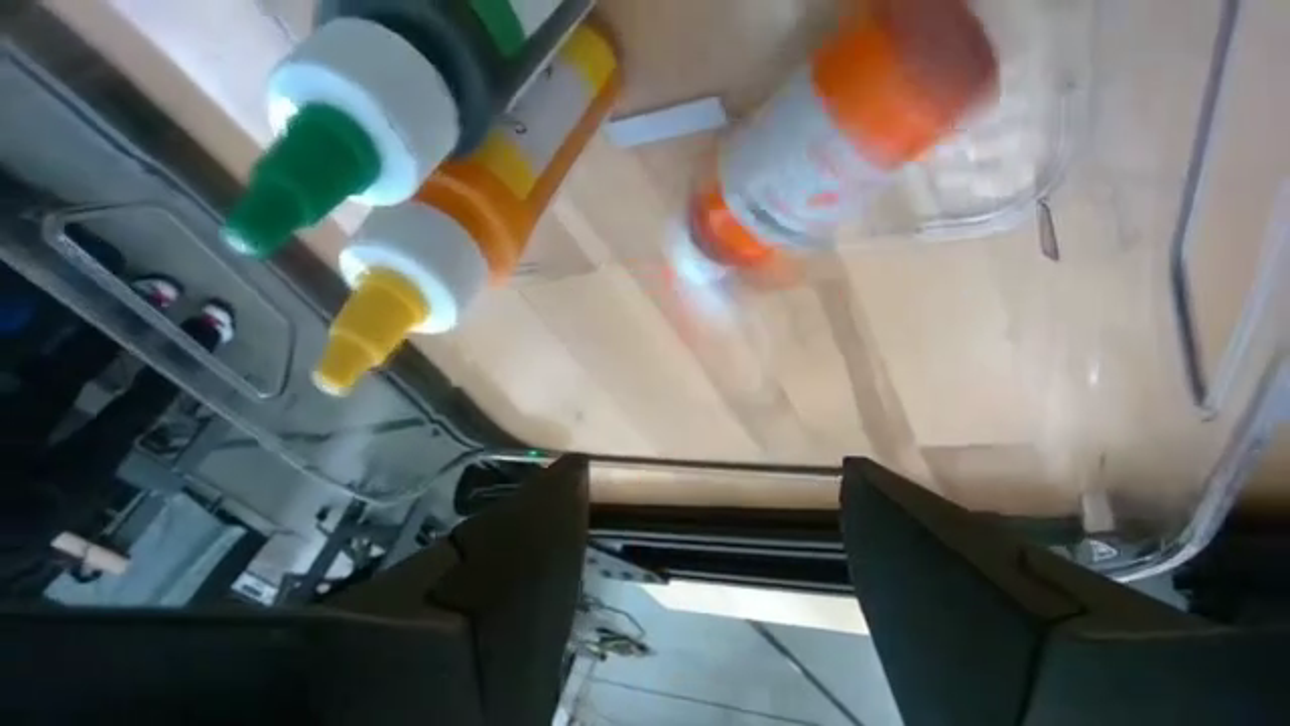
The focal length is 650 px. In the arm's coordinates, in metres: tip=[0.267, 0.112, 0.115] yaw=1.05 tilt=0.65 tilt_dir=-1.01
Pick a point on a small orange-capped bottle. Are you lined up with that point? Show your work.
Small orange-capped bottle: at (847, 122)
Going straight down, the gripper lands at: (809, 184)
Gap right in the picture ~ 0.005 m
Gap up in the picture ~ 0.019 m
Picture right, in the arm's axes = (cos(yaw), sin(yaw)) = (cos(1.05), sin(1.05)) = (0.498, 0.867)
Picture up, in the arm's axes = (-sin(yaw), cos(yaw)) = (-0.867, 0.498)
Move = gap right * picture right + gap up * picture up = 0.005 * (0.498, 0.867) + 0.019 * (-0.867, 0.498) = (-0.014, 0.014) m
New position = tip + move = (0.267, 0.112) + (-0.014, 0.014) = (0.253, 0.126) m
Length of the move = sqrt((-0.014)**2 + 0.014**2) = 0.01980 m
Lined up (within 0.02 m)? 0.01980 < 0.02, so yes
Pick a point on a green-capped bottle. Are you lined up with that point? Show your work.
Green-capped bottle: at (331, 122)
Going straight down, the gripper lands at: (809, 184)
Gap right in the picture ~ -0.071 m
Gap up in the picture ~ 0.043 m
Picture right, in the arm's axes = (cos(yaw), sin(yaw)) = (cos(1.05), sin(1.05)) = (0.498, 0.867)
Picture up, in the arm's axes = (-sin(yaw), cos(yaw)) = (-0.867, 0.498)
Move = gap right * picture right + gap up * picture up = -0.071 * (0.498, 0.867) + 0.043 * (-0.867, 0.498) = (-0.073, -0.040) m
New position = tip + move = (0.267, 0.112) + (-0.073, -0.040) = (0.194, 0.072) m
Length of the move = sqrt((-0.073)**2 + (-0.040)**2) = 0.083 m
Lined up (within 0.02 m)? 0.083 >= 0.02, so no
